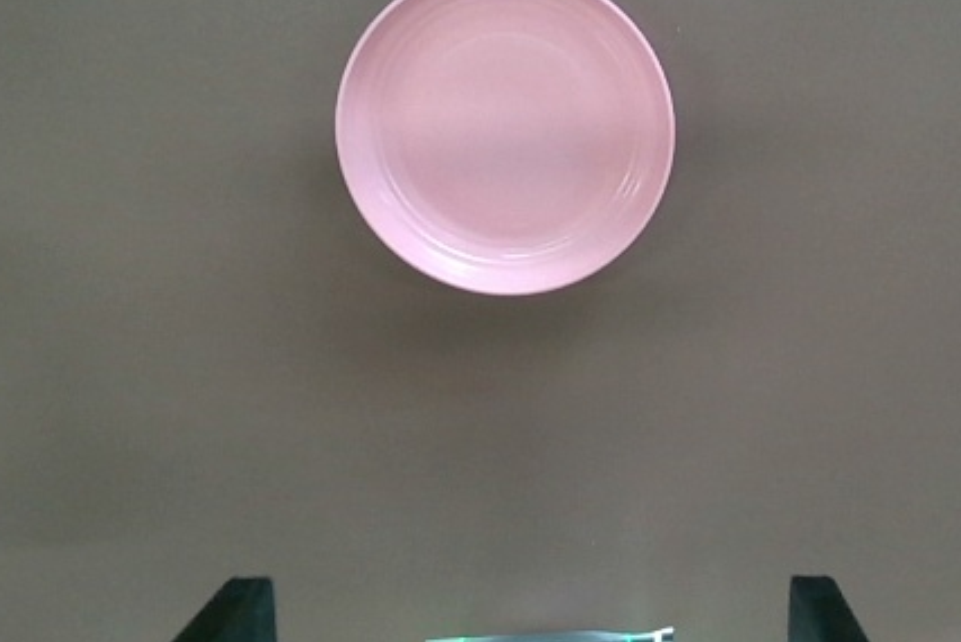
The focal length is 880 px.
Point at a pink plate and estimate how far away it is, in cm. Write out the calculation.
Location: (505, 104)
Endpoints: (336, 129), (674, 129)
Span in the image = 674 − 336 = 338 px
Physical span ≈ 19.7 cm
Distance from the camera = focal length × physical span / span in the image = 880 × 19.7 / 338 = 51.3 cm
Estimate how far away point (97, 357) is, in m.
0.572
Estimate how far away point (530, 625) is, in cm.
67.0
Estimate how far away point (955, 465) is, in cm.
63.6
